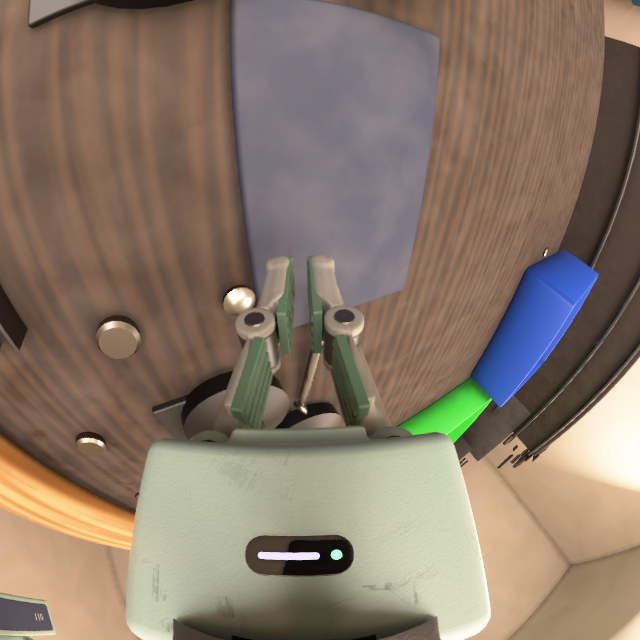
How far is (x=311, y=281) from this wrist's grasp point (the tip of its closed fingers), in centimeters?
1.6

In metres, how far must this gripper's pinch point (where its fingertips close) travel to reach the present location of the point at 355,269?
0.102

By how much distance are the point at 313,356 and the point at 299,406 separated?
0.092 meters

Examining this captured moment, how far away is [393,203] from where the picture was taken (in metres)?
0.201

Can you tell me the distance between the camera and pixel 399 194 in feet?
0.648

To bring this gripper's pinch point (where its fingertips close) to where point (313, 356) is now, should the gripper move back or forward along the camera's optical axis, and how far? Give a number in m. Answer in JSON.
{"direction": "forward", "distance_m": 0.121}

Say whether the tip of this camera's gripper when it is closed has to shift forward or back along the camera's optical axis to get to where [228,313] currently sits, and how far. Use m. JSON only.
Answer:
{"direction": "forward", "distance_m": 0.060}

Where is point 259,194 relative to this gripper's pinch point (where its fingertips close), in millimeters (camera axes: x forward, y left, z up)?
(15, 26, 59)

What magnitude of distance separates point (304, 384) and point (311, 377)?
15 mm

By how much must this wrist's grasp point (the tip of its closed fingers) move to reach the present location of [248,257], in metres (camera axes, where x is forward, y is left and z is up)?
(0.046, 0.039, 0.028)

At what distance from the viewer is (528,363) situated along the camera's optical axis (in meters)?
0.507

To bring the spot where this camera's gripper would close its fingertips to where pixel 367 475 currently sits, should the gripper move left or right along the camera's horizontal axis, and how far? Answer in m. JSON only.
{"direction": "right", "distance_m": 0.019}

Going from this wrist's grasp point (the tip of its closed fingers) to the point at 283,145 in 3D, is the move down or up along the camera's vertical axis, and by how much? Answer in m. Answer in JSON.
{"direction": "up", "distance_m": 0.085}

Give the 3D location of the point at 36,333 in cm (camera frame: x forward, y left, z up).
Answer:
(12.3, 19.4, -0.9)

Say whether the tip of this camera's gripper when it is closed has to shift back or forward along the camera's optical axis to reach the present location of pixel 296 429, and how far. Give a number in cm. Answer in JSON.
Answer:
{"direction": "back", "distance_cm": 7.3}

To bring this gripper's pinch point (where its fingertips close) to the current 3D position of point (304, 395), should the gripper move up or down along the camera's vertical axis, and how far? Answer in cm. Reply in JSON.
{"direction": "down", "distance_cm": 9.6}

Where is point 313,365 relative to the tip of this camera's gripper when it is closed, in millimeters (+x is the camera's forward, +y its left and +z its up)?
(130, -3, -57)

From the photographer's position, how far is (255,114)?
118 millimetres

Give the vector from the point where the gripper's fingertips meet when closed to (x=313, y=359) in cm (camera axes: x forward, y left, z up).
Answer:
(12.4, -0.3, -5.0)
